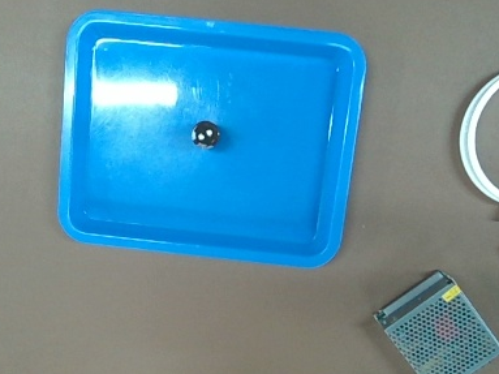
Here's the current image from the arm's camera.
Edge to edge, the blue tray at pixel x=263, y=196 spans 0.33 meters.
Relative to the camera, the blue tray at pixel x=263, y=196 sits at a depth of 0.61 meters.
